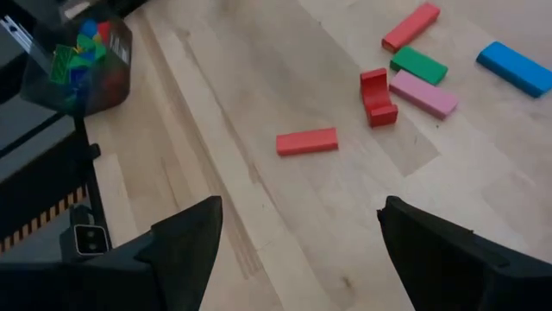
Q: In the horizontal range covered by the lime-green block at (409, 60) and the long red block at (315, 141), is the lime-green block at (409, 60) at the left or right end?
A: Right
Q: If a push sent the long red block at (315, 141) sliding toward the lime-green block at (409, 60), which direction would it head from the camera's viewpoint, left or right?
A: Right
